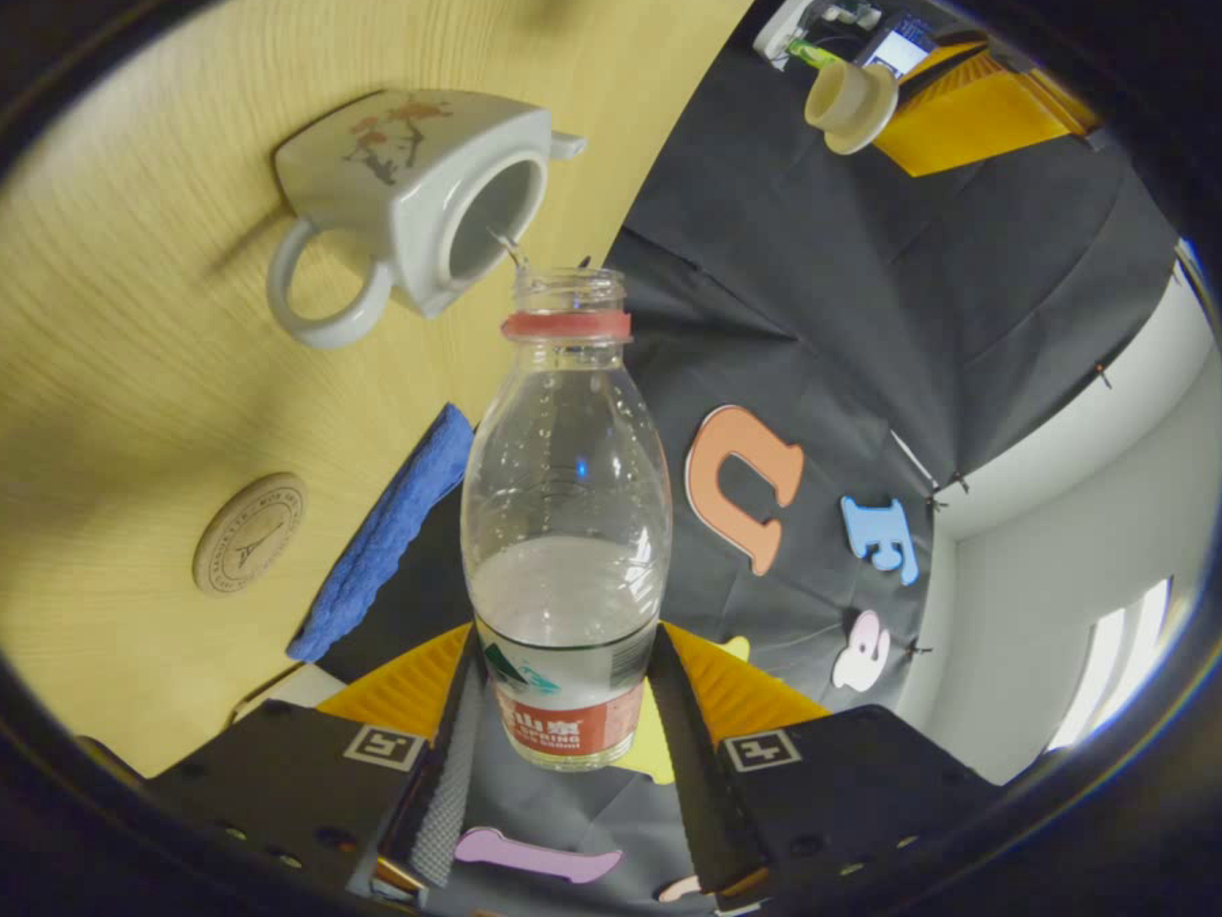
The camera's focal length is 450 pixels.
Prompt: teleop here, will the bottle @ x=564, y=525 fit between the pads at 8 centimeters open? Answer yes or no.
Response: Yes

